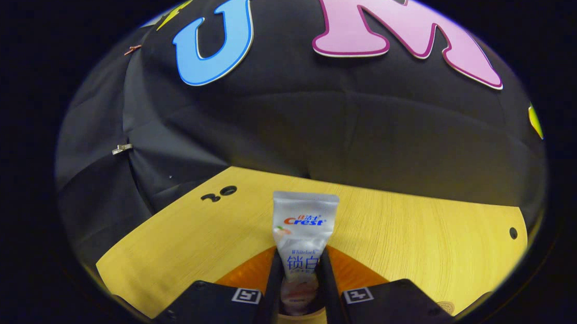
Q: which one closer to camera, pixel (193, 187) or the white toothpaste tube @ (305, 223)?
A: Should be the white toothpaste tube @ (305, 223).
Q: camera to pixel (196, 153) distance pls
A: Maybe 55.2 centimeters.
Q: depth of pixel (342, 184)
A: About 39.7 centimeters from the camera.
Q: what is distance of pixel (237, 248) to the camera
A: It's 26.2 centimeters away.
